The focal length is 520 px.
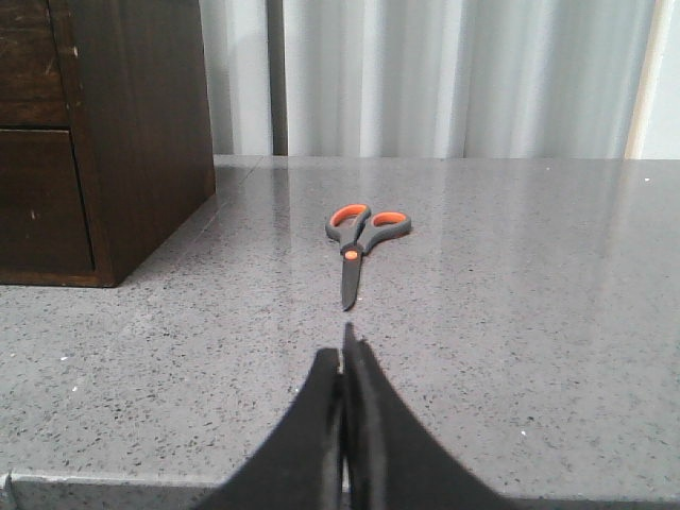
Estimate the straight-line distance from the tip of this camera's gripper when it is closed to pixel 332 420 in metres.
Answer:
0.034

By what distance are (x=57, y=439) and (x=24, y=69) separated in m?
0.220

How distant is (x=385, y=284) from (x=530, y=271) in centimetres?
12.0

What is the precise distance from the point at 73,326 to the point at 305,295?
0.150 metres

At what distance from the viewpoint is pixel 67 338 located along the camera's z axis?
320mm

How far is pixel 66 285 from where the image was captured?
0.380m

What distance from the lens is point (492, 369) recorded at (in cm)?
29.4

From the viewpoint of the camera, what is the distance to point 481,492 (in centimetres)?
6.4

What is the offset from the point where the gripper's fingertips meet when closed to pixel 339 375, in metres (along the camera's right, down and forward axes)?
(-0.002, -0.007, -0.019)

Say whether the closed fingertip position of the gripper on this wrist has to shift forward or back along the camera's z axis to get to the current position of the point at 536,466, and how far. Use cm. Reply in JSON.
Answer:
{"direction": "forward", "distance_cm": 11.2}

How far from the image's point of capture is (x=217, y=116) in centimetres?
78.5

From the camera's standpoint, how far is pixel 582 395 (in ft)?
0.895

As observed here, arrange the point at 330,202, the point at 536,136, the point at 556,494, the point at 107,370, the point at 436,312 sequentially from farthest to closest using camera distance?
1. the point at 536,136
2. the point at 330,202
3. the point at 436,312
4. the point at 107,370
5. the point at 556,494

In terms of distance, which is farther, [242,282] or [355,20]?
[355,20]

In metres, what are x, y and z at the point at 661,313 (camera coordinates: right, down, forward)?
(0.217, 0.048, 0.353)

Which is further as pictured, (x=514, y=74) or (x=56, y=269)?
(x=514, y=74)

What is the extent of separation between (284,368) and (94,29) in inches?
9.68

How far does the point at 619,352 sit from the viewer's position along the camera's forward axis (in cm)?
31.0

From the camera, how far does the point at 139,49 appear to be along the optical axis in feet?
1.327

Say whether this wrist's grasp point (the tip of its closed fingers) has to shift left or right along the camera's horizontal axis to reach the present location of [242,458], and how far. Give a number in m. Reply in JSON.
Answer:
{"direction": "left", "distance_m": 0.044}

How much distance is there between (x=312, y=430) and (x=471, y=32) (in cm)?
75.4

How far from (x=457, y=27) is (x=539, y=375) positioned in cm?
56.7

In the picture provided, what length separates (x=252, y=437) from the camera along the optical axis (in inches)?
9.60

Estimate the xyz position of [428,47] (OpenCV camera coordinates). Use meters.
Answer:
(0.129, -0.275, 0.739)

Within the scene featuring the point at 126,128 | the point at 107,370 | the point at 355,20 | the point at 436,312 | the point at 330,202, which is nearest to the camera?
the point at 107,370

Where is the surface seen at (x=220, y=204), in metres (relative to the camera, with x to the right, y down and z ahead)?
(-0.126, -0.041, 0.568)
